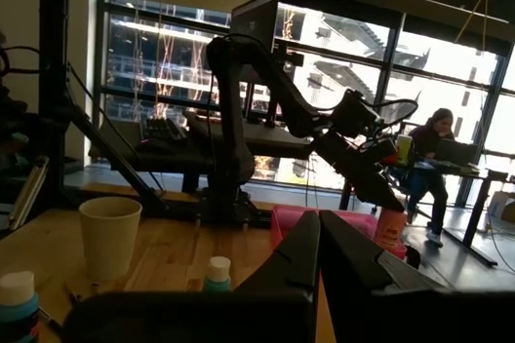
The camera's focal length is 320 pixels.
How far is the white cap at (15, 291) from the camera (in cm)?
29.0
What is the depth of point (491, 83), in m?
3.830
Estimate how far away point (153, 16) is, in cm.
316.9
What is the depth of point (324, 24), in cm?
344.5
